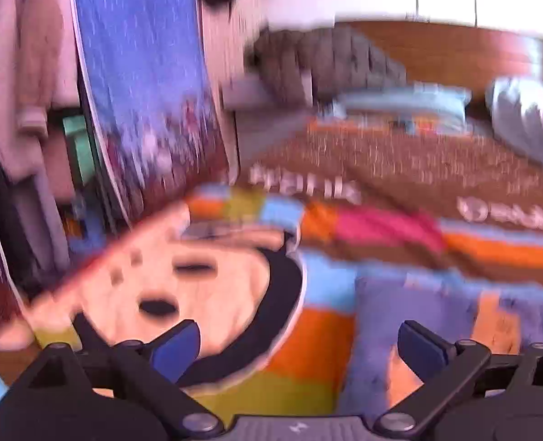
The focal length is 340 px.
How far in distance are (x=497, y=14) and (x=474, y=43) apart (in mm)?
302

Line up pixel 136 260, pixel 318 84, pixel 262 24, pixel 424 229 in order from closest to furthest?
1. pixel 136 260
2. pixel 424 229
3. pixel 318 84
4. pixel 262 24

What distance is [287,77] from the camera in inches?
52.25

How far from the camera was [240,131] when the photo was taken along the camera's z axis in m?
1.64

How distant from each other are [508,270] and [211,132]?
1118 mm

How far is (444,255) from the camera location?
1.198 ft

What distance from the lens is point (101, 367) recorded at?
0.254 ft

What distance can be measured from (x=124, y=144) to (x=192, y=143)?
0.30 meters

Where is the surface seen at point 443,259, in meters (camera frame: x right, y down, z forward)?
(0.200, 0.044, 0.356)

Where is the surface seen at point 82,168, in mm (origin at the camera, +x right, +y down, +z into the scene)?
(-816, -234, 1277)

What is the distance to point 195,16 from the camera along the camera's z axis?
1090 mm

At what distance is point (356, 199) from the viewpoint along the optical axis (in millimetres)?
547

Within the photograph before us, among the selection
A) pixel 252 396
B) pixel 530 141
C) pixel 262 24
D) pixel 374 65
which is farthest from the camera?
pixel 262 24

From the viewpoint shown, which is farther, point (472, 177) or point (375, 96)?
point (375, 96)

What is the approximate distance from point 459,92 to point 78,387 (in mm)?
1846

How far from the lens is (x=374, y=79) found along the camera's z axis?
142.8 centimetres

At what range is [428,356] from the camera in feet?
0.33

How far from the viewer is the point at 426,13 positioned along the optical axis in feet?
4.93

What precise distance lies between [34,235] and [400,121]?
1.38m

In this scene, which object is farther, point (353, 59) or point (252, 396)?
point (353, 59)

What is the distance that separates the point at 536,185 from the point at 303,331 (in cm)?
68.6

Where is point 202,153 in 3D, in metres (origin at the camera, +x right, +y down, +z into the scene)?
(-0.253, -0.244, 1.199)

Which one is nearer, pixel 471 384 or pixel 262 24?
pixel 471 384
